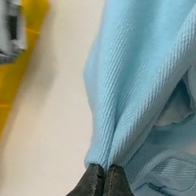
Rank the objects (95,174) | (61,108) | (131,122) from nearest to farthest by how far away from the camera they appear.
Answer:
(95,174), (131,122), (61,108)

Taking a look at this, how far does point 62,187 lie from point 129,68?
33.2cm

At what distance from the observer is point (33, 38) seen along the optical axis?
0.494 m

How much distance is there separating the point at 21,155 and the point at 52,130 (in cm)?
8.0

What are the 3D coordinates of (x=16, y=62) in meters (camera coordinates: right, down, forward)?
(-0.121, -0.051, 0.487)

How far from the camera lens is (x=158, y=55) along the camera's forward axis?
7.17 inches

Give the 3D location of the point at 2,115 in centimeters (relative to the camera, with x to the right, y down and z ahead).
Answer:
(-15.2, 2.9, 51.6)

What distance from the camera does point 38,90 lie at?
496 millimetres

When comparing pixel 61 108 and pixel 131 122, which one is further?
pixel 61 108

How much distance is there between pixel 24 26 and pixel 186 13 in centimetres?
29.9

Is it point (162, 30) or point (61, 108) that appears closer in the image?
point (162, 30)

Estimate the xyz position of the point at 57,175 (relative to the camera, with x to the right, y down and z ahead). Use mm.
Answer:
(-62, 118, 471)

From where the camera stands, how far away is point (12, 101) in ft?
1.705

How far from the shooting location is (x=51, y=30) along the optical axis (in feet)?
1.596

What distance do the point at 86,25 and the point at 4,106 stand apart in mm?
181

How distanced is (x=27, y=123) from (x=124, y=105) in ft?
1.182

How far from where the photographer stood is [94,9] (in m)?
0.447

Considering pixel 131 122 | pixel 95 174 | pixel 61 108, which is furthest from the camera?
pixel 61 108

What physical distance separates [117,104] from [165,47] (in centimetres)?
4.5

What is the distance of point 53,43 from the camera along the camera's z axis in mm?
484

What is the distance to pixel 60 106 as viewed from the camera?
1.549 feet

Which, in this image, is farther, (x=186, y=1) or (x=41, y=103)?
(x=41, y=103)

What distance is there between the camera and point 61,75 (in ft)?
1.552
